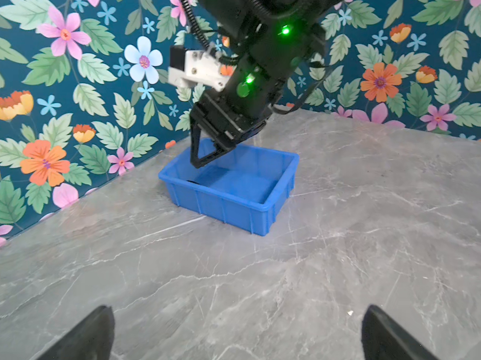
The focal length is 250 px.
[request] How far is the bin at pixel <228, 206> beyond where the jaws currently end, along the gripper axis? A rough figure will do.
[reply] 250 mm.
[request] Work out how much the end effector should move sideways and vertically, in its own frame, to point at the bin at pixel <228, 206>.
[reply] Left by 16 mm, down by 117 mm.
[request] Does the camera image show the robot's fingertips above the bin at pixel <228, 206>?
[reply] No.
